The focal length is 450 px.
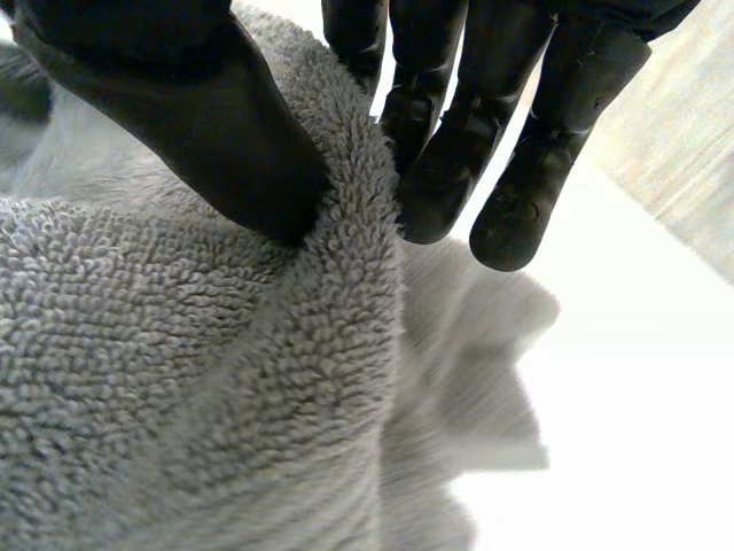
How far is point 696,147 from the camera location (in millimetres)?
518

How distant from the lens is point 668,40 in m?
0.530

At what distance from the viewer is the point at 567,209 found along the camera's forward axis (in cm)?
47.5

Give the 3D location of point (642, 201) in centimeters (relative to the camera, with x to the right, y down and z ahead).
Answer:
(35.6, -8.9, 57.0)

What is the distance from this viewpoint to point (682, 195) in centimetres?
53.5

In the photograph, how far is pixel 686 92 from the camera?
0.521 m

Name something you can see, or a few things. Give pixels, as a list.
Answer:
- grey towel (173, 380)

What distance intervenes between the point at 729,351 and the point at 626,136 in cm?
30.4

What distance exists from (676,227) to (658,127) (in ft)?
0.407

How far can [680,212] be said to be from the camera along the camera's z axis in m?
0.538

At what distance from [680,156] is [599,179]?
89 mm

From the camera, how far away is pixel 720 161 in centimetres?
50.1

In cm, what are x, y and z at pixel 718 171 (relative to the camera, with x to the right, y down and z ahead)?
(40.1, -11.3, 50.4)

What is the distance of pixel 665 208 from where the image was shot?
55.0 cm
